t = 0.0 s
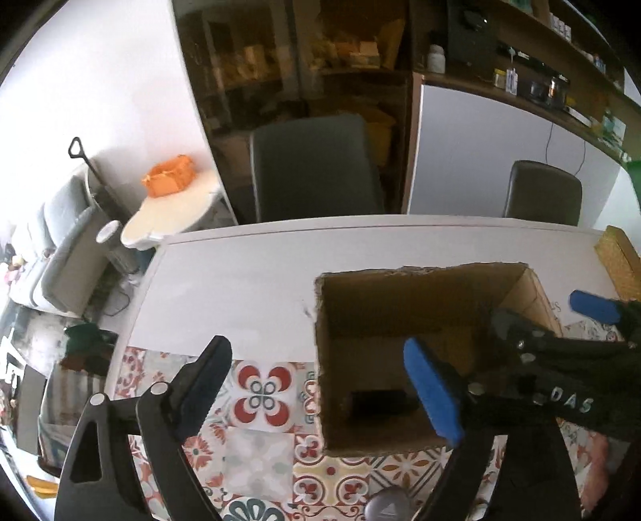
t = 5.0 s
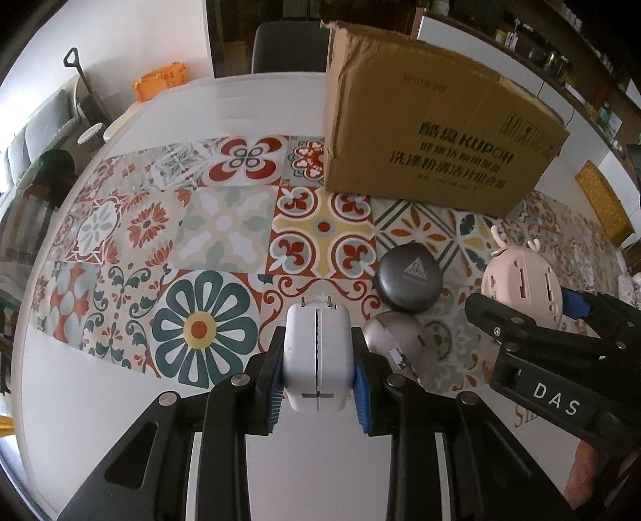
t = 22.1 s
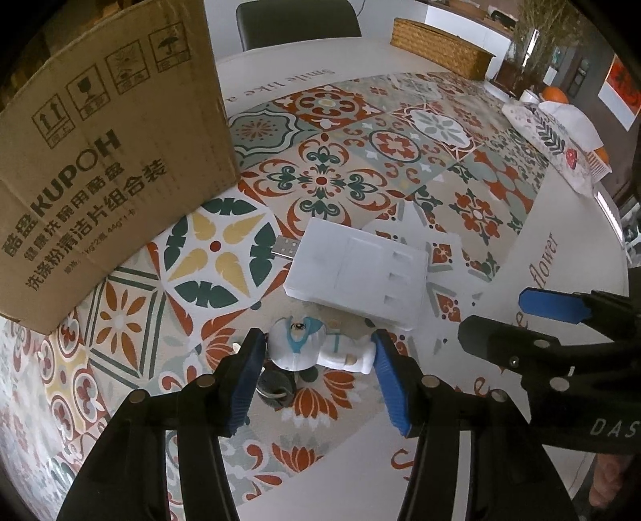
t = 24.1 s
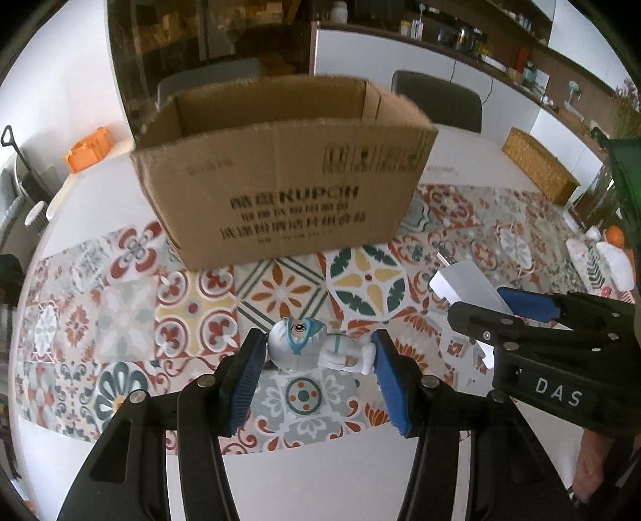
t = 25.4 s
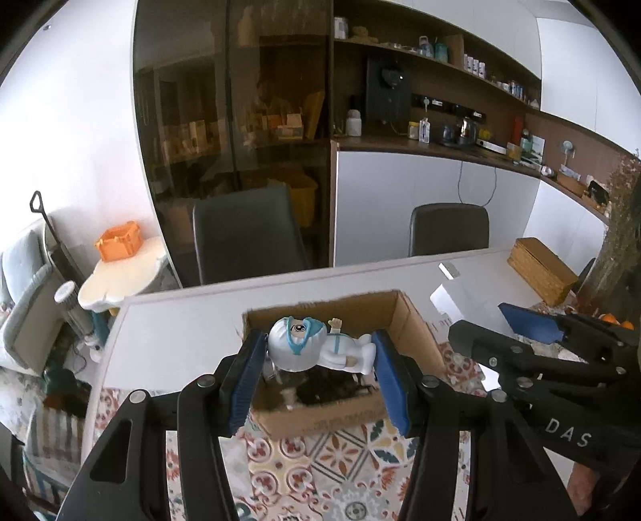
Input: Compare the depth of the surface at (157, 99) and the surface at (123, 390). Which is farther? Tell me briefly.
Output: the surface at (157, 99)
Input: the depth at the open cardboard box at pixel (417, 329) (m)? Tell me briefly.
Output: Looks like 0.316 metres.
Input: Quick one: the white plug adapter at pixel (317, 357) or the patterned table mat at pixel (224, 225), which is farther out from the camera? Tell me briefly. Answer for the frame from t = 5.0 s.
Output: The patterned table mat, it's more distant.
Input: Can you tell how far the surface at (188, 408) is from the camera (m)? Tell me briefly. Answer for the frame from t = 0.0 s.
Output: Roughly 0.066 metres from the viewpoint.
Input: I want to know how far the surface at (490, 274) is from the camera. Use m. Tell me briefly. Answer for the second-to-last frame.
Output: Roughly 0.264 metres.
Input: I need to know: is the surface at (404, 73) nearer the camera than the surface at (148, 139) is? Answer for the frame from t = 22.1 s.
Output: no
